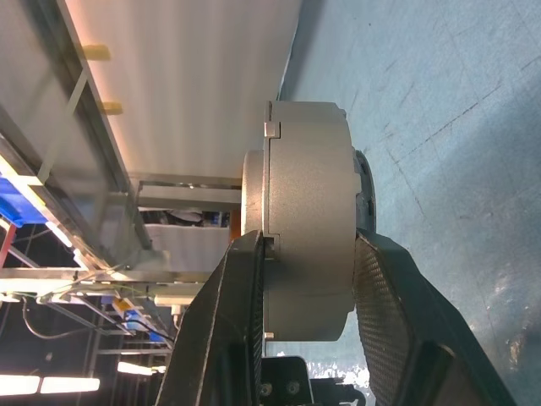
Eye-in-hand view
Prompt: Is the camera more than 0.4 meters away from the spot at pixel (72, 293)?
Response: yes

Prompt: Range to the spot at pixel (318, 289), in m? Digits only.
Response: 0.096

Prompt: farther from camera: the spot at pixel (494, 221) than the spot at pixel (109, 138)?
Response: no

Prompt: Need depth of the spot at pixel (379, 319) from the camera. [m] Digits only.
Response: 0.075

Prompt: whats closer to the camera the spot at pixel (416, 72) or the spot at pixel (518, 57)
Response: spot at pixel (518, 57)

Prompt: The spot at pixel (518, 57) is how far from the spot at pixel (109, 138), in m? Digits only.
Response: 0.856

